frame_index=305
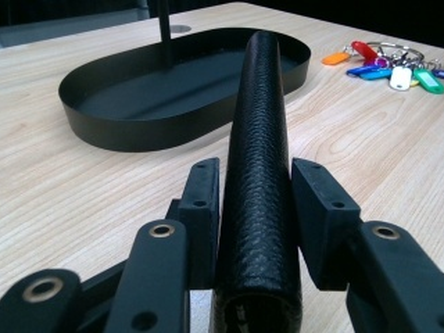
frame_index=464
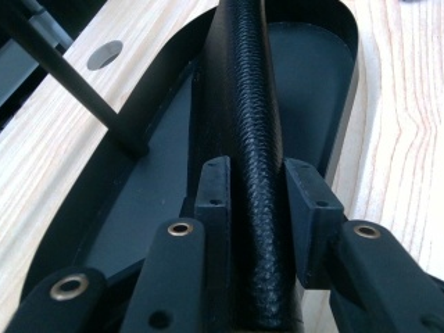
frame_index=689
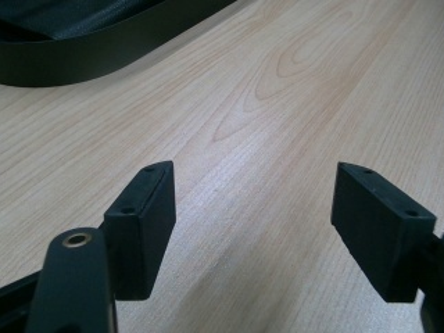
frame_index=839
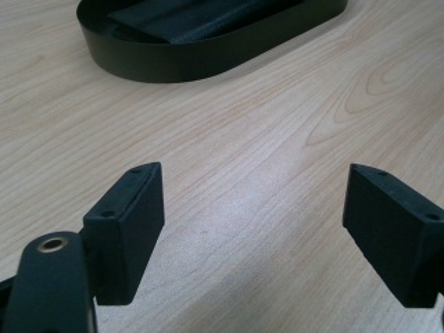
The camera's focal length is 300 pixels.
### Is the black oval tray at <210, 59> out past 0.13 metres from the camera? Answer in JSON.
{"result": true}

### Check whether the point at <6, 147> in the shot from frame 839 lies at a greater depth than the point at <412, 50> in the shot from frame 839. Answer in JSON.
{"result": false}

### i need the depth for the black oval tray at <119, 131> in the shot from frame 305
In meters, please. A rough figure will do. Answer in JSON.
{"result_m": 0.24}

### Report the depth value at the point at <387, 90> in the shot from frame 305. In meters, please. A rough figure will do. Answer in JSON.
{"result_m": 0.35}

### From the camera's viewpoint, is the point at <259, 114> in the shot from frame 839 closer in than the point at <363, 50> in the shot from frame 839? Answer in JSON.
{"result": true}

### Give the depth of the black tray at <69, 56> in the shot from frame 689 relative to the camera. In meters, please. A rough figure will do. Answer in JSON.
{"result_m": 0.19}

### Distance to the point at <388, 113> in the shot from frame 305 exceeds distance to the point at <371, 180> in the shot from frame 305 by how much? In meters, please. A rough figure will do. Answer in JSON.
{"result_m": 0.08}

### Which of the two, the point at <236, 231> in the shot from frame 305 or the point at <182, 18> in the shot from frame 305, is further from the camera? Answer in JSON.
{"result": "point at <182, 18> in the shot from frame 305"}

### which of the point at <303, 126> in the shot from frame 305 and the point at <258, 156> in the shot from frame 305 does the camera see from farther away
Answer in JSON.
{"result": "point at <303, 126> in the shot from frame 305"}

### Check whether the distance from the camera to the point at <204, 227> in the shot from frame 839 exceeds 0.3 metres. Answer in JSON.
{"result": false}

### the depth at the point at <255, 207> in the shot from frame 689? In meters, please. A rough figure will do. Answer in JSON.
{"result_m": 0.14}

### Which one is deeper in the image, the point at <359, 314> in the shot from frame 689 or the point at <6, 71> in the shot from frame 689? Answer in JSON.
{"result": "point at <6, 71> in the shot from frame 689"}

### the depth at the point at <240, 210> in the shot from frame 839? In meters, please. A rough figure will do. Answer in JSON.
{"result_m": 0.15}

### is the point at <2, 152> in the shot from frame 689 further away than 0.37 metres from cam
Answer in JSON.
{"result": false}

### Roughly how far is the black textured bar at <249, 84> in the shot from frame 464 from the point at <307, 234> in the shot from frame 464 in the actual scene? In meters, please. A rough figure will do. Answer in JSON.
{"result_m": 0.08}

